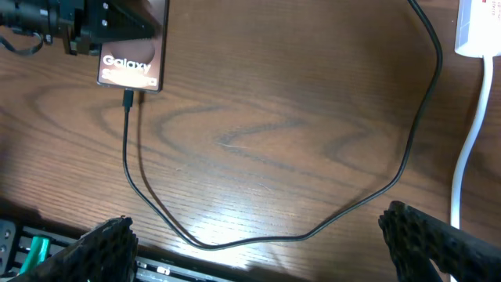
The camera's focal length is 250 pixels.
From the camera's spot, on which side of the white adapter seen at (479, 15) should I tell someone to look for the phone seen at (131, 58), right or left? left
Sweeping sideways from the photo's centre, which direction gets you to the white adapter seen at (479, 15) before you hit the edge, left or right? right
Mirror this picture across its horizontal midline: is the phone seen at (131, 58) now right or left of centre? left
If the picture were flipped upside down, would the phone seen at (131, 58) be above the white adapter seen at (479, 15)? yes
